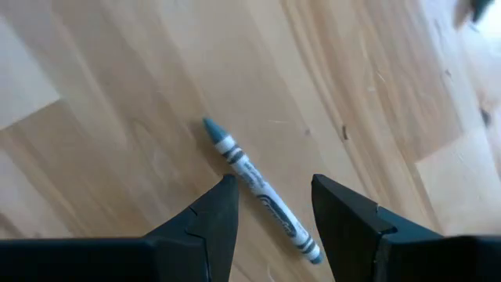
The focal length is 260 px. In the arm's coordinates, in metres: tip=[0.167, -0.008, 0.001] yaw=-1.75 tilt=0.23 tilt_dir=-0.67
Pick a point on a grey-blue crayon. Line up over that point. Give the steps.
Grey-blue crayon: at (261, 190)
Where the gripper would land: (272, 172)
Gap right in the image ≈ -0.006 m
Gap up in the image ≈ -0.007 m
Image right, in the arm's axes = (cos(yaw), sin(yaw)) = (cos(-1.75), sin(-1.75)) = (-0.178, -0.984)
Image up, in the arm's axes = (-sin(yaw), cos(yaw)) = (0.984, -0.178)
Move = gap right × image right + gap up × image up = -0.006 × (-0.178, -0.984) + (-0.007) × (0.984, -0.178) = (-0.006, 0.007) m
New position = tip + move = (0.167, -0.008) + (-0.006, 0.007) = (0.161, -0.001) m
Length of the move = √((-0.006)² + 0.007²) = 0.009 m
Lined up already (within 0.02 m)? 0.009 < 0.02, so yes
